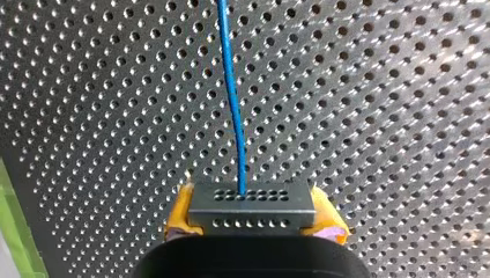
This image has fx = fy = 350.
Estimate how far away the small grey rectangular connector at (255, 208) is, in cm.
11.8
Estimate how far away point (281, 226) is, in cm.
11.7
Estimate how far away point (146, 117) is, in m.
0.345
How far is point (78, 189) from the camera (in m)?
0.394
